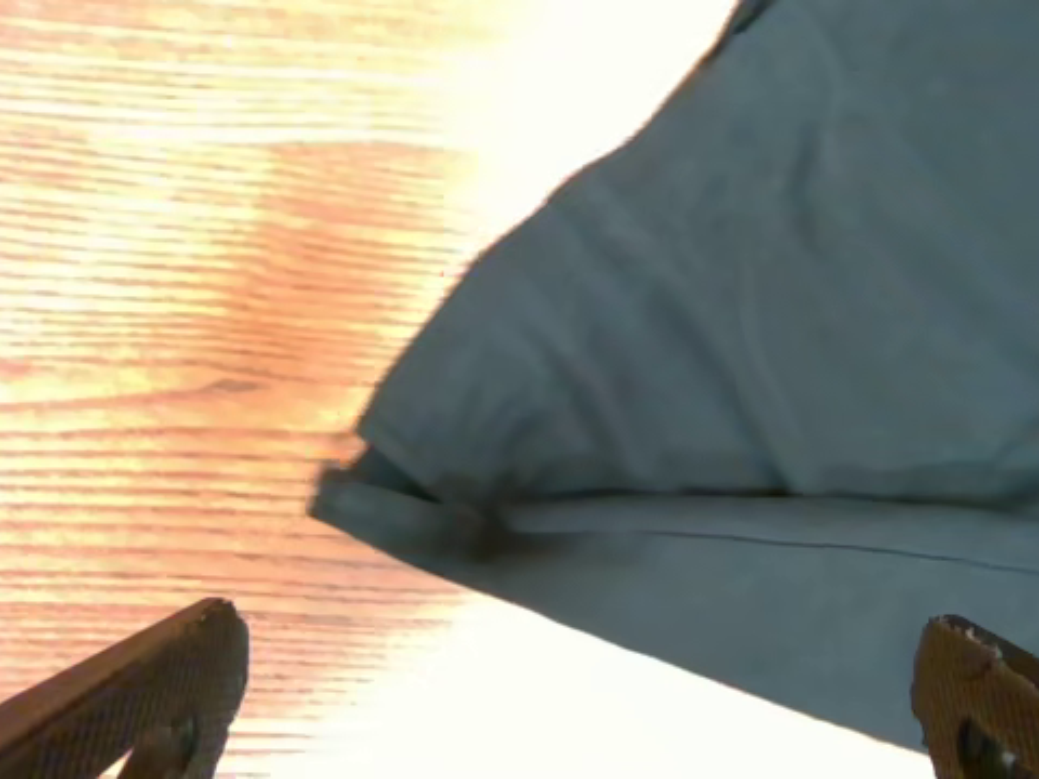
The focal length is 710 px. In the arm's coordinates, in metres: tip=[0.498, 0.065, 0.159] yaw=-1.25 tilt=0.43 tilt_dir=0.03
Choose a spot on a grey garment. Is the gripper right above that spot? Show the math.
Grey garment: at (882, 312)
Spot straight below the gripper: (523, 463)
Error right in the picture ≈ 0.139 m
Error up in the picture ≈ 0.058 m
Picture right, in the arm's axes = (cos(yaw), sin(yaw)) = (cos(-1.25), sin(-1.25)) = (0.315, -0.949)
Picture up, in the arm's axes = (-sin(yaw), cos(yaw)) = (0.949, 0.315)
Move = error right × picture right + error up × picture up = 0.139 × (0.315, -0.949) + 0.058 × (0.949, 0.315) = (0.099, -0.114) m
Target = tip + move = (0.498, 0.065) + (0.099, -0.114) = (0.597, -0.049) m
Distance to move = √(0.099² + (-0.114)²) = 0.151 m
Lined up (within 0.02 m)? 0.151 ≥ 0.02, so no
